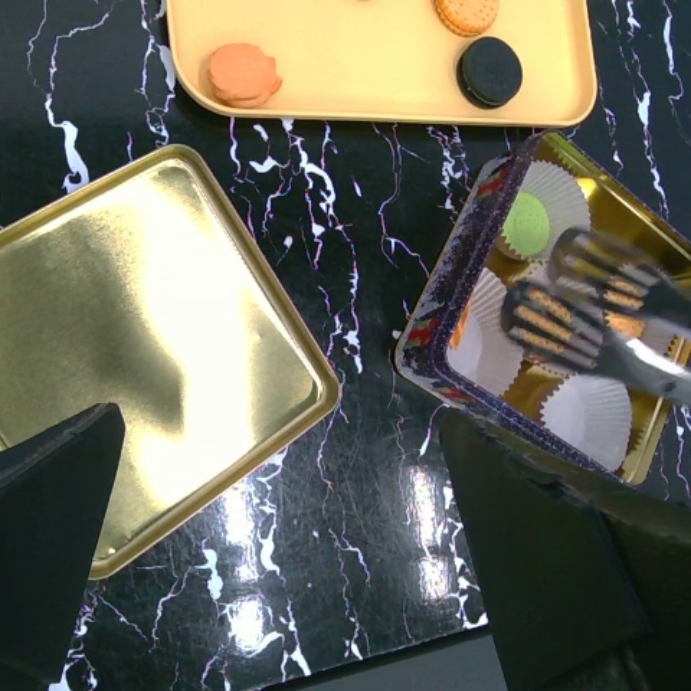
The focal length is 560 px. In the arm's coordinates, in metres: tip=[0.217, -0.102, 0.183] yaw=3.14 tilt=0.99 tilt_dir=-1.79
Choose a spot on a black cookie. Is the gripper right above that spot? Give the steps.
Black cookie: pixel (487, 65)
Going straight down, the gripper lands at: (188, 410)
Gap right in the picture ≈ 0.191 m
Gap up in the picture ≈ 0.232 m
Picture right, in the arm's axes = (cos(yaw), sin(yaw)) = (cos(3.14), sin(3.14)) = (-1.000, 0.002)
Picture up, in the arm's axes = (-sin(yaw), cos(yaw)) = (-0.002, -1.000)
Move = gap right × picture right + gap up × picture up = 0.191 × (-1.000, 0.002) + 0.232 × (-0.002, -1.000) = (-0.191, -0.232) m
New position = tip + move = (0.217, -0.102) + (-0.191, -0.232) = (0.026, -0.334) m
Distance to move = √((-0.191)² + (-0.232)²) = 0.301 m
Lined up (within 0.02 m)? 0.301 ≥ 0.02, so no
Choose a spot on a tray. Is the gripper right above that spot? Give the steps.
Tray: pixel (133, 294)
Going straight down, the gripper lands at: (188, 410)
Gap right in the picture ≈ -0.032 m
Gap up in the picture ≈ 0.063 m
Picture right, in the arm's axes = (cos(yaw), sin(yaw)) = (cos(3.14), sin(3.14)) = (-1.000, 0.002)
Picture up, in the arm's axes = (-sin(yaw), cos(yaw)) = (-0.002, -1.000)
Move = gap right × picture right + gap up × picture up = -0.032 × (-1.000, 0.002) + 0.063 × (-0.002, -1.000) = (0.032, -0.063) m
New position = tip + move = (0.217, -0.102) + (0.032, -0.063) = (0.249, -0.165) m
Distance to move = √(0.032² + (-0.063)²) = 0.071 m
Lined up (within 0.02 m)? 0.071 ≥ 0.02, so no
